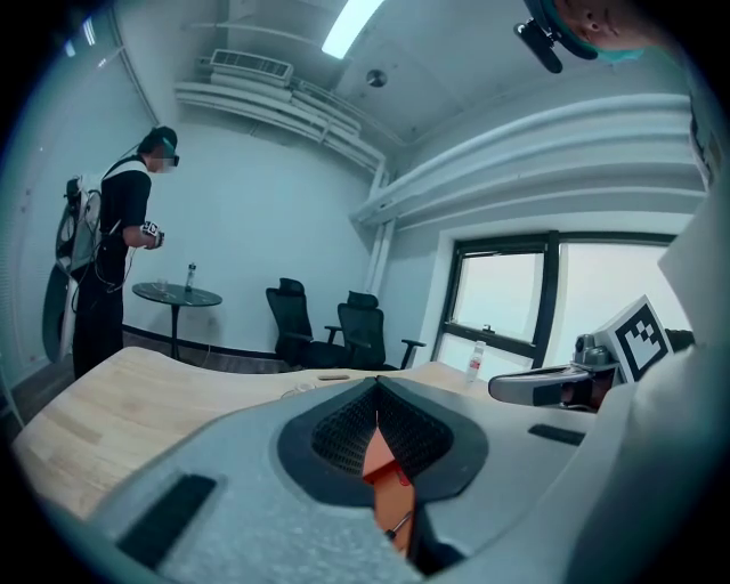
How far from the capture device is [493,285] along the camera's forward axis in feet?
4.324

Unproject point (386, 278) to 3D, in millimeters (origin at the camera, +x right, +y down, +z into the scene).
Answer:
(202, -168, 2089)

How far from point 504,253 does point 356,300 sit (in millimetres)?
1408

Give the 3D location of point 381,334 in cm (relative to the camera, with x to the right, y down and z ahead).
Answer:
(11.6, 41.0, 164.1)

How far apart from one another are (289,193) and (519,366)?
9.072 ft

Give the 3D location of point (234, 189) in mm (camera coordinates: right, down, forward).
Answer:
(-1447, -1102, 1404)

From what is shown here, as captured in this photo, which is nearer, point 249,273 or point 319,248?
point 249,273

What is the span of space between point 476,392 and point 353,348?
769 mm

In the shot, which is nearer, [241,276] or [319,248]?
[241,276]

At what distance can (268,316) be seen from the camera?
1772mm

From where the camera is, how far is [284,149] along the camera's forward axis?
161.0cm

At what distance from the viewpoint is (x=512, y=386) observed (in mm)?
131

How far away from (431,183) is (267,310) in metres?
2.060

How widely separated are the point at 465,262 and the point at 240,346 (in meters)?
2.583

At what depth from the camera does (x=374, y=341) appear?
1564 millimetres

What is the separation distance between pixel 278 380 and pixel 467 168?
1577mm

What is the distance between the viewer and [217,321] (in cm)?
147.7

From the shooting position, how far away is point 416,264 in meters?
1.714

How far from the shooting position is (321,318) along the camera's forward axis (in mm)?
2093

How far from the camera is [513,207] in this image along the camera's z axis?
974 millimetres

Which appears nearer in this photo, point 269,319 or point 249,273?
point 249,273
